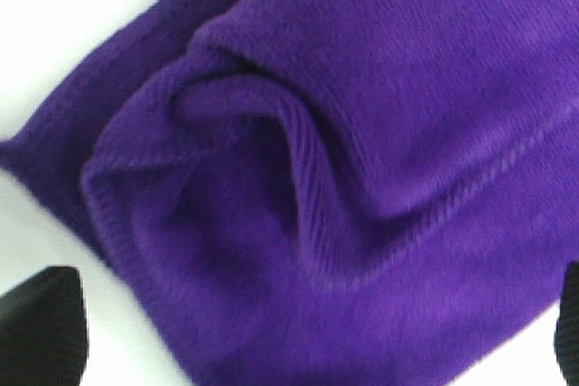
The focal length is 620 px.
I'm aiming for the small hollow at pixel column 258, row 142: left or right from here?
left
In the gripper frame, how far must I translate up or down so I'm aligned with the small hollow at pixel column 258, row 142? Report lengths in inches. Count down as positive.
-0.4
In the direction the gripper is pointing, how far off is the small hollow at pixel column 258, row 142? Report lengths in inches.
2.5
